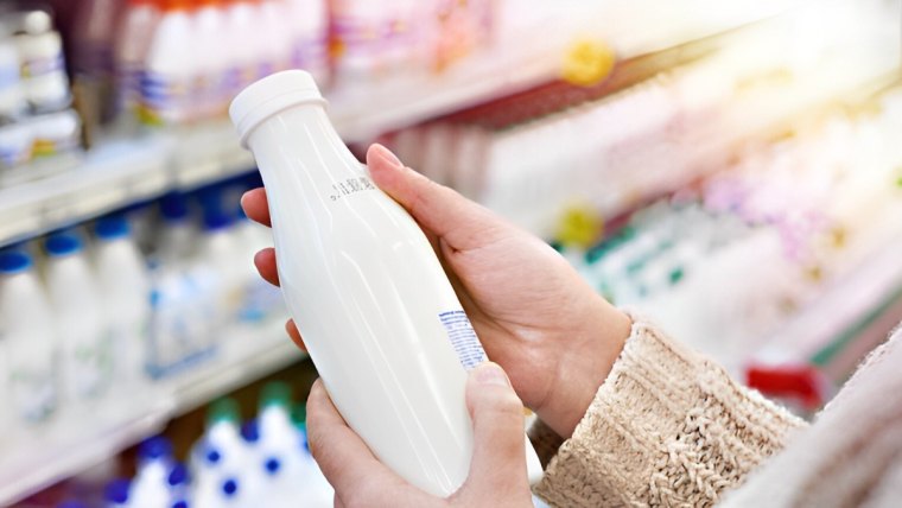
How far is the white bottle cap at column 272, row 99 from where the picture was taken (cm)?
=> 63 centimeters.
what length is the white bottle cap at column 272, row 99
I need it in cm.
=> It comes to about 4 centimeters.
